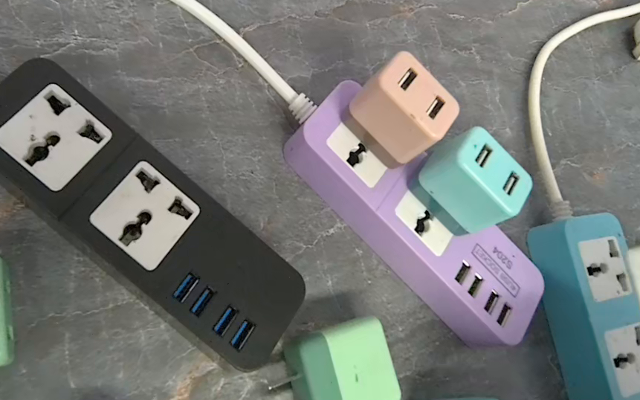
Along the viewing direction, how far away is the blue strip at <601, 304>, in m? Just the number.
0.304
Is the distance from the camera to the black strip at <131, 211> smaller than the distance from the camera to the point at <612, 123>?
Yes
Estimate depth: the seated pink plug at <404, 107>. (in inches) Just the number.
9.0
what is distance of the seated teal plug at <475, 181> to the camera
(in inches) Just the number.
9.2
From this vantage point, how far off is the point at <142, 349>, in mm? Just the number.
233
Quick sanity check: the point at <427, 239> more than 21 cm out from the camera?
Yes
